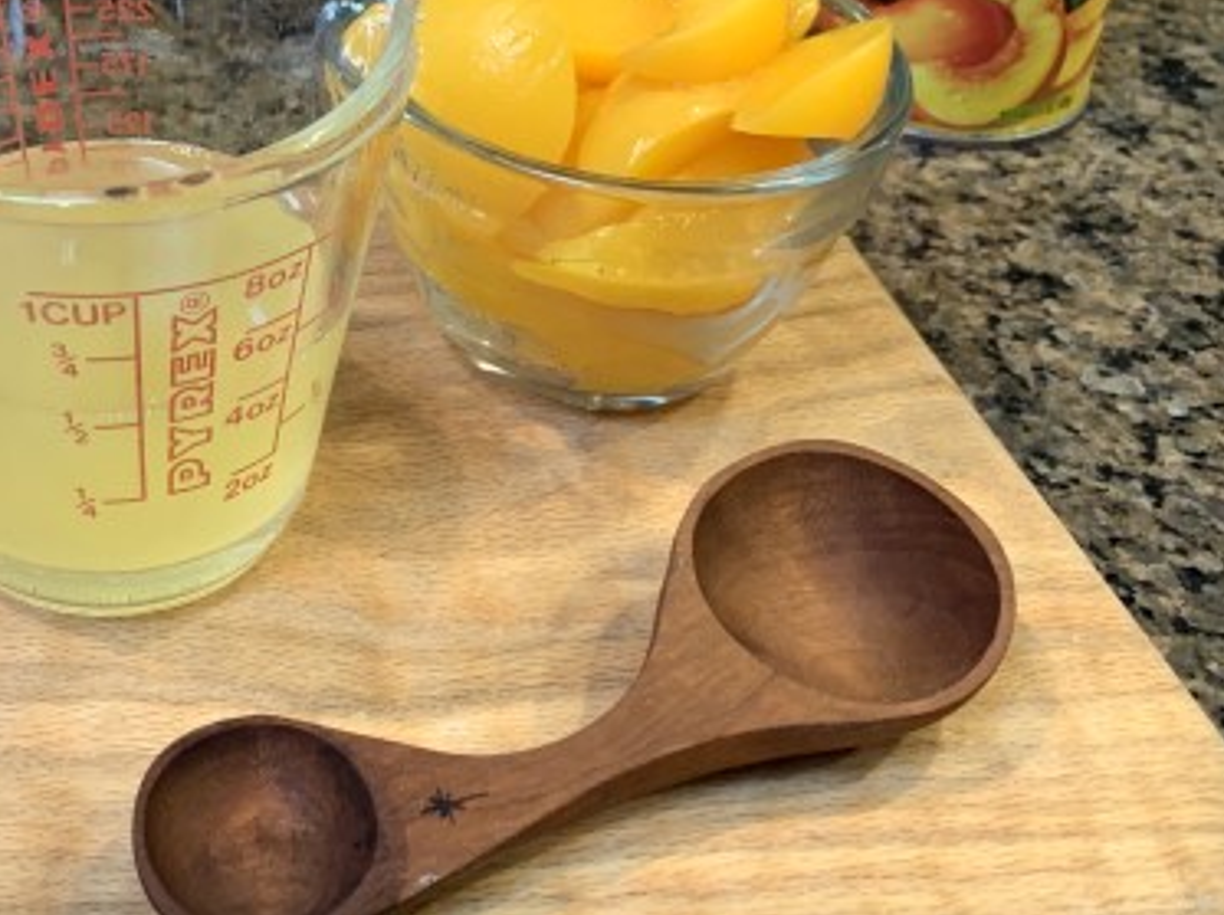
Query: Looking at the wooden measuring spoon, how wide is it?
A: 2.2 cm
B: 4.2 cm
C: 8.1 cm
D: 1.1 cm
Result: B
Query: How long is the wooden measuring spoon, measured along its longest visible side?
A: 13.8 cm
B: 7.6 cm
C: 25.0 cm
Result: A
